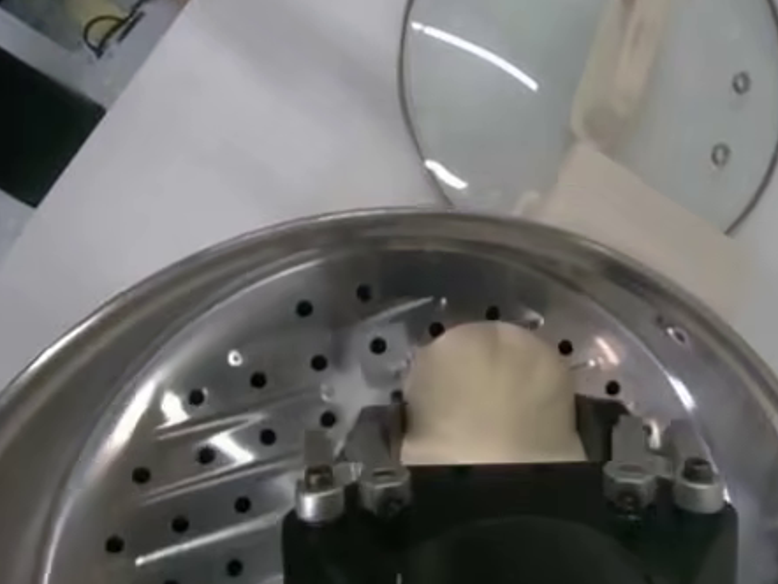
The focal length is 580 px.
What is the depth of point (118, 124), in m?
0.359
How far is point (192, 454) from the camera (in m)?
0.228
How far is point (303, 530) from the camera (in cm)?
14.2
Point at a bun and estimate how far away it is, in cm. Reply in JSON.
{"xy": [486, 389], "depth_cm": 22.6}
